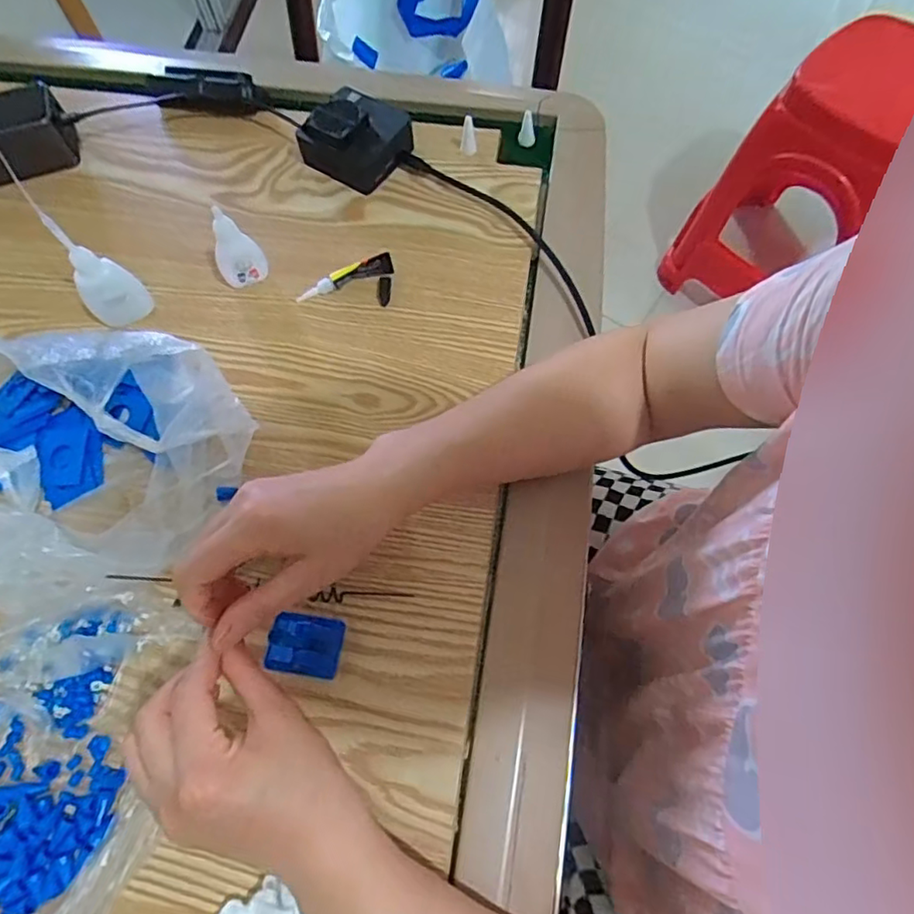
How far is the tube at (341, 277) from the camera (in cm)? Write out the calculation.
Opposite edges: (298, 296), (389, 302)
True size ≈ 7.2 cm
Size in the image = √((389 - 298)² + (302 - 296)²) = 91 px
Focal length ≈ 600 px
Distance from the camera = focal length × true size / size in the image = 600 × 7.2 / 91 = 47.5 cm
